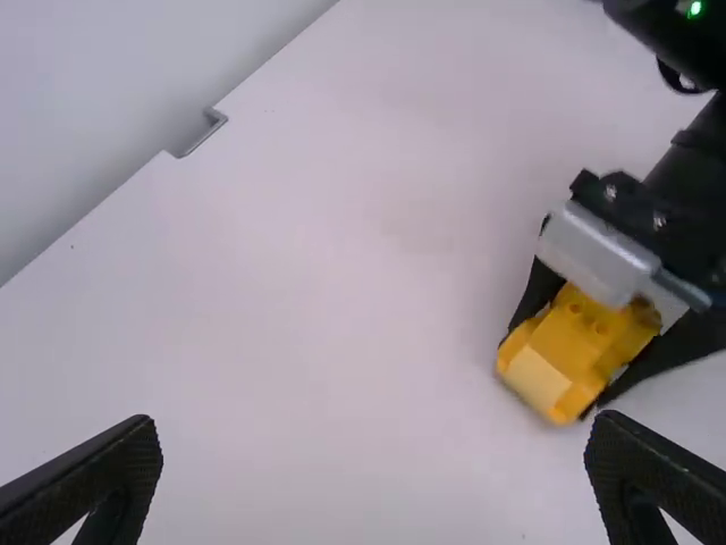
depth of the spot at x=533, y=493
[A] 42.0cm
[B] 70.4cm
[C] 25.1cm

[C] 25.1cm

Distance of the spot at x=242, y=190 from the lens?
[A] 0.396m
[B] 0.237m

[A] 0.396m

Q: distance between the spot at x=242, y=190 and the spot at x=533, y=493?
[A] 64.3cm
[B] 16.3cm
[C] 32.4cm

[C] 32.4cm

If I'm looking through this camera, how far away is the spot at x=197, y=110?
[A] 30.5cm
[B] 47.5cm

[B] 47.5cm

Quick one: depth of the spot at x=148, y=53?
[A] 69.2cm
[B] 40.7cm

[B] 40.7cm

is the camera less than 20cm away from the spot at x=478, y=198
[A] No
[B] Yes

[A] No

